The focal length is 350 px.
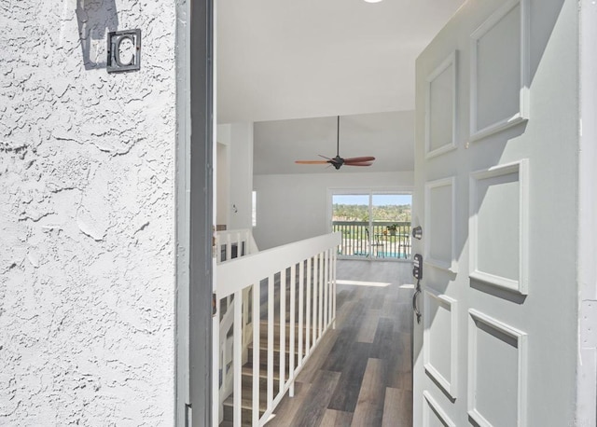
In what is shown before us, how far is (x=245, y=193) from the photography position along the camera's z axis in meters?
6.15

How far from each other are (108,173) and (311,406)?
6.43 feet

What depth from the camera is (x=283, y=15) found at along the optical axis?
5.96 ft

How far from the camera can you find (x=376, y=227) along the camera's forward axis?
9.11 m

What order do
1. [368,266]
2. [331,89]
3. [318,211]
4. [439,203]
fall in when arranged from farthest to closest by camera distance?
[318,211]
[368,266]
[331,89]
[439,203]

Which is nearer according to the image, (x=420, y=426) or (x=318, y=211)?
(x=420, y=426)

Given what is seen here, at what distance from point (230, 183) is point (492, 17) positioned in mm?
5446

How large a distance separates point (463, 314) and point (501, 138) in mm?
581

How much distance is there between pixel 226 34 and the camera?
2.03m

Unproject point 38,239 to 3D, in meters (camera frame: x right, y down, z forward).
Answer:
(-0.59, 0.06, 0.79)

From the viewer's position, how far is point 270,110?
3531mm

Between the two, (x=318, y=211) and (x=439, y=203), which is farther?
(x=318, y=211)

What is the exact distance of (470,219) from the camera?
3.67 feet

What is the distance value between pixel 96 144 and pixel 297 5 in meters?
1.37

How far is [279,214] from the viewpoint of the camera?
980 cm

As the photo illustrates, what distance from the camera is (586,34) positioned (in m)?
0.69

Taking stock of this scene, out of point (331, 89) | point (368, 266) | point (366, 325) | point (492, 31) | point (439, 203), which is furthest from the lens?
point (368, 266)

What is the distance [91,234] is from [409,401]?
2.18m

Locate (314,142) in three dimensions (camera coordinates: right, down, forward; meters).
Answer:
(0.38, -1.65, 8.01)

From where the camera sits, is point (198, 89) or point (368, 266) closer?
point (198, 89)

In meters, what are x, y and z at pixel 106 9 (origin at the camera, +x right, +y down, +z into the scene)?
(-0.42, -0.45, 0.77)

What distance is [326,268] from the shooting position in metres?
3.34

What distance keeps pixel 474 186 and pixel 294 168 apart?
8301 mm
